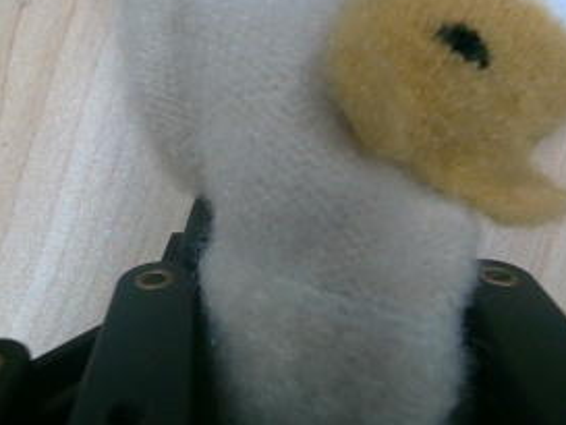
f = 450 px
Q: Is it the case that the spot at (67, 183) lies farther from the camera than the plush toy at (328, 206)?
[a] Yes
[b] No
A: [a] Yes
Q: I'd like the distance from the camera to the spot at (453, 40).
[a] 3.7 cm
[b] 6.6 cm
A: [b] 6.6 cm
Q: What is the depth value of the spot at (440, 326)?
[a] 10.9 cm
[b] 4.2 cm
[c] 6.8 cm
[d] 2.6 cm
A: [c] 6.8 cm
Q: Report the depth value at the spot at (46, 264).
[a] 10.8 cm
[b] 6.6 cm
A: [a] 10.8 cm
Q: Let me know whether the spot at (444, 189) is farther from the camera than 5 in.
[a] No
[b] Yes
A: [a] No
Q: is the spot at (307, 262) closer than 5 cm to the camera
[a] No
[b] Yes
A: [a] No
